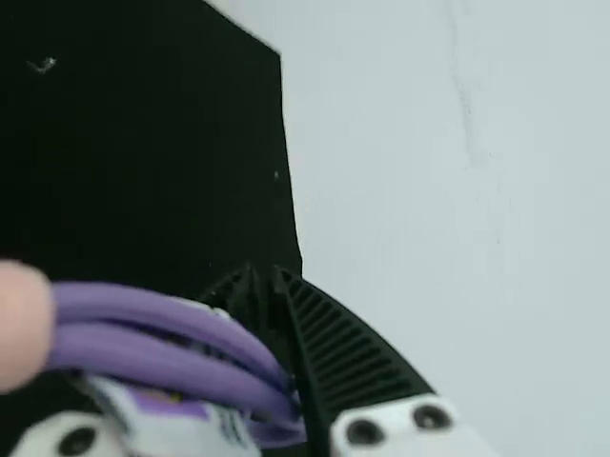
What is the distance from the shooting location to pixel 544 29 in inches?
20.00

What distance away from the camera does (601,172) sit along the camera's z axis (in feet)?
1.50

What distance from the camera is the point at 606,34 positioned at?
500 millimetres
